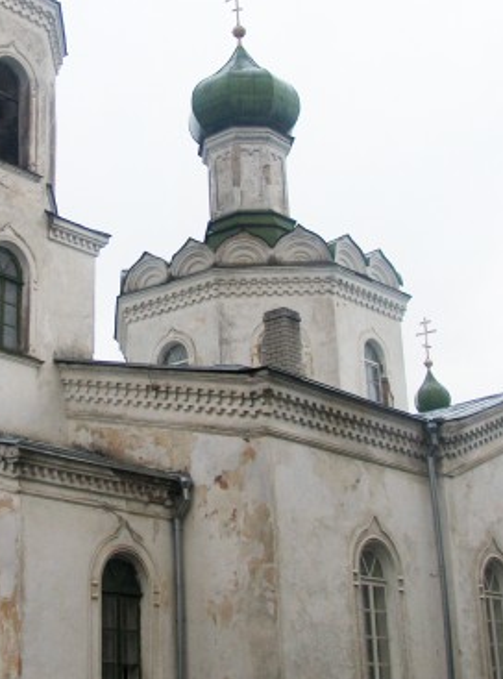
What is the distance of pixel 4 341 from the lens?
1733 centimetres

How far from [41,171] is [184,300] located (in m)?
7.58

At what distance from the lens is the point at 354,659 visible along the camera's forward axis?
17.2 metres

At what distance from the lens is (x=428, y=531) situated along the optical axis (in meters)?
19.6

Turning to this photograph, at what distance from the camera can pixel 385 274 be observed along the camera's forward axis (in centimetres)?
2682

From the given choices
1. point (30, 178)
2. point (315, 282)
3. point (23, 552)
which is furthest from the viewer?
point (315, 282)

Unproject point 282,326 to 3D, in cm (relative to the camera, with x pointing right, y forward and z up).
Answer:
(48, 2072, 21)

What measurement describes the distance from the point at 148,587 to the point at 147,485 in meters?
1.24

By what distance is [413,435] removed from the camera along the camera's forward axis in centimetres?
1955

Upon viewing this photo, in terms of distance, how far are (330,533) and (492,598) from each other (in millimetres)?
4770

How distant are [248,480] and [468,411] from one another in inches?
230

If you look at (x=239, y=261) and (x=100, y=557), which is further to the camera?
(x=239, y=261)

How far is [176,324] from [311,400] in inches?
338

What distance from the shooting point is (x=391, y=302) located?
26.5 meters

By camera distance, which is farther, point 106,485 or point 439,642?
point 439,642

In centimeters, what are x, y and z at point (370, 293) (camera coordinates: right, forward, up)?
(237, 2596, 93)

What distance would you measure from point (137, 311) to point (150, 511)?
10.1 m

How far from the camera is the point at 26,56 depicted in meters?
18.5

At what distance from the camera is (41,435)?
56.9ft

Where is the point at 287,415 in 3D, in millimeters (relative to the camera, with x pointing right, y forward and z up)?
(462, 17051, -973)

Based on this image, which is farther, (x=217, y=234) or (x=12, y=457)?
(x=217, y=234)

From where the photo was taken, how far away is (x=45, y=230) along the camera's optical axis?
59.8ft

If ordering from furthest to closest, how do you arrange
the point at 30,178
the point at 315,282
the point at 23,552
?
the point at 315,282 → the point at 30,178 → the point at 23,552
